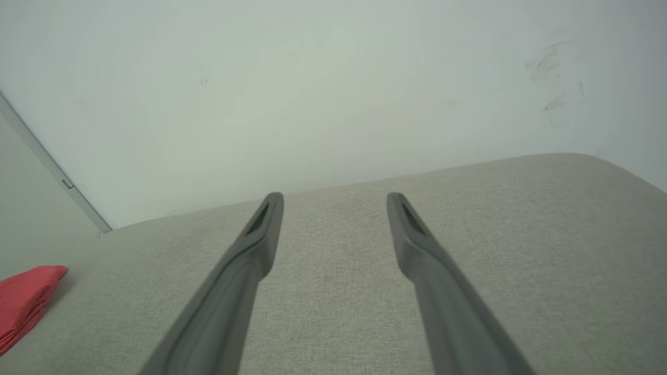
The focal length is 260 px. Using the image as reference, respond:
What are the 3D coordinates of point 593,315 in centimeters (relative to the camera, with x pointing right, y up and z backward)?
(21.6, -10.6, -20.4)

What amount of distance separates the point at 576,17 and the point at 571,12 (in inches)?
0.58

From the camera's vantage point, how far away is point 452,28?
0.500 meters

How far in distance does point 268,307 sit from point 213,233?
227 mm

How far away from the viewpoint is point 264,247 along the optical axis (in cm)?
8.4

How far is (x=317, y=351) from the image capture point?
23.7cm

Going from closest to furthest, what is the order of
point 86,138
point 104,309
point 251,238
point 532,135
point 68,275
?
point 251,238
point 104,309
point 68,275
point 532,135
point 86,138

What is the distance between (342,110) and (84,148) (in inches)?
31.47

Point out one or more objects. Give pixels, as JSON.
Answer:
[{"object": "garment", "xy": [19, 303]}]

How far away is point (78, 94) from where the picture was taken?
26.08 inches

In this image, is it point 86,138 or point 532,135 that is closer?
point 532,135

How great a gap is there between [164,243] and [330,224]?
0.328 m

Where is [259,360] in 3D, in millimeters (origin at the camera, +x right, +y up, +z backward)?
(-70, -165, -242)

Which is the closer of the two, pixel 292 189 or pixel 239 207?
pixel 239 207

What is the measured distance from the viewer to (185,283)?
1.175 ft

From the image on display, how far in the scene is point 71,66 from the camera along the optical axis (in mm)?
625

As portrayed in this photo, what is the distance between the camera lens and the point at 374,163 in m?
0.663

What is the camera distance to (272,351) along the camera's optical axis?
0.247 metres
